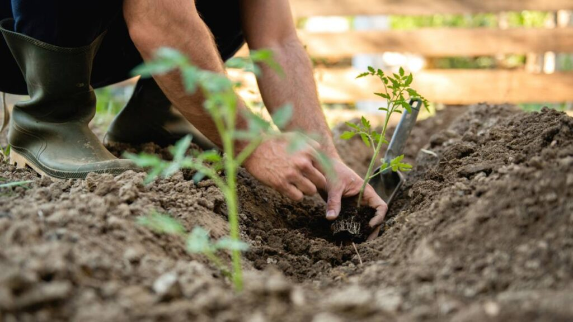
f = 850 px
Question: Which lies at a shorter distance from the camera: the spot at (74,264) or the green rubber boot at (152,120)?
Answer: The closer one is the spot at (74,264).

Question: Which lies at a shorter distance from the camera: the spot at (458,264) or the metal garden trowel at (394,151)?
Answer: The closer one is the spot at (458,264).

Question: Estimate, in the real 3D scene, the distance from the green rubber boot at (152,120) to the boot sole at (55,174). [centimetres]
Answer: roughly 39.0 cm

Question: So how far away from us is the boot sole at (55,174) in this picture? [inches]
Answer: I'd say 63.6 in.

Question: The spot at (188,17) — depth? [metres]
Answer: About 1.497 m.

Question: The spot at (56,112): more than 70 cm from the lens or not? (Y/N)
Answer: Y

